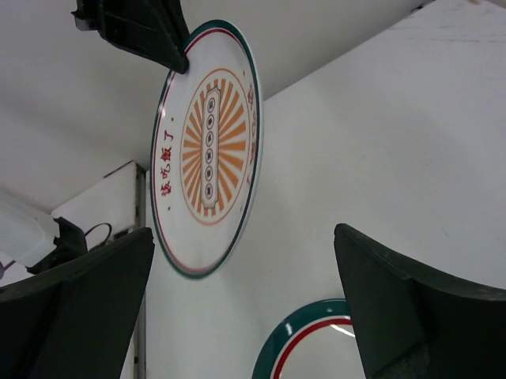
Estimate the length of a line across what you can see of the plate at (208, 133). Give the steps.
Physical span: about 17.0 cm
Edge pixels: (194, 277), (218, 20)
Apparent span = sqrt((218 - 194)^2 + (277 - 20)^2) = 258 px
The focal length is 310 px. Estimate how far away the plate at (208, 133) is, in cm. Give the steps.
Distance from the camera = focal length * physical span / apparent span = 310 * 17.0 / 258 = 20.4 cm
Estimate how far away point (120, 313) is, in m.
0.111
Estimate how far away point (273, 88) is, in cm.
66.9
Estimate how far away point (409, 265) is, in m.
0.091
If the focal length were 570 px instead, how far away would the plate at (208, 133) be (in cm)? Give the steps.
Distance from the camera = focal length * physical span / apparent span = 570 * 17.0 / 258 = 37.6 cm
